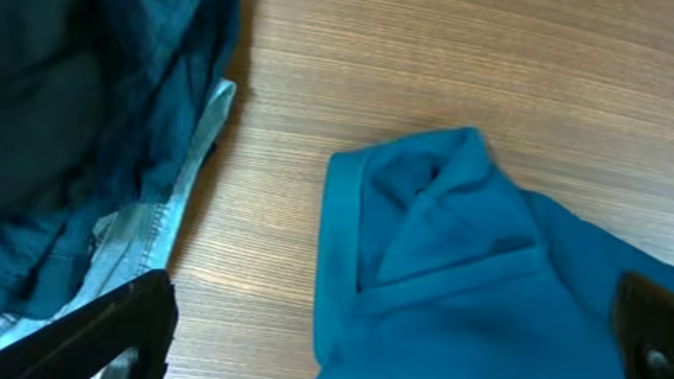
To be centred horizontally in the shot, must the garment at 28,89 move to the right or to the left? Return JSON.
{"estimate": "right"}

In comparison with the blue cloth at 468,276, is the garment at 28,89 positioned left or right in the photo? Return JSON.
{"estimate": "left"}

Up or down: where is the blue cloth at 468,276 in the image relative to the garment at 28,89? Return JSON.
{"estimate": "down"}

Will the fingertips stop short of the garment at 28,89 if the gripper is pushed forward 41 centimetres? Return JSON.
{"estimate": false}

